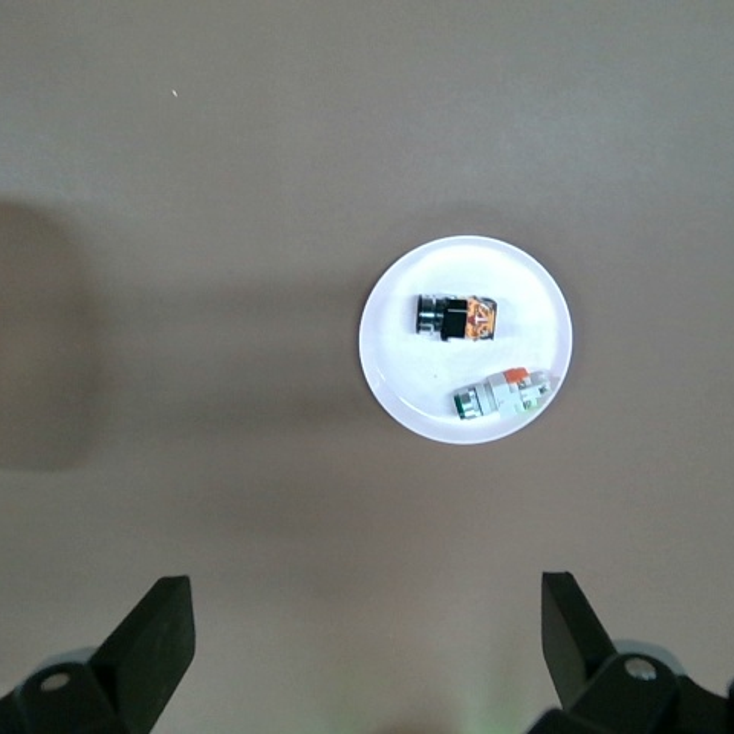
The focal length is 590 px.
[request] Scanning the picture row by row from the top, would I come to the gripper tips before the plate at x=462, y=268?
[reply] No.
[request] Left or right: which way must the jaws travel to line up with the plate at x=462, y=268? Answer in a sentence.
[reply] With the gripper as reference, the plate at x=462, y=268 sits to the right.
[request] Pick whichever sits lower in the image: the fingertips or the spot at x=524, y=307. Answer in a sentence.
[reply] In the image, the fingertips appear lower than the spot at x=524, y=307.
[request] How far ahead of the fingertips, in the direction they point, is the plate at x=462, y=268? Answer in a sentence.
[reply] Looking down the gripper's axis, the fingertips are behind the plate at x=462, y=268 by 0.363 m.
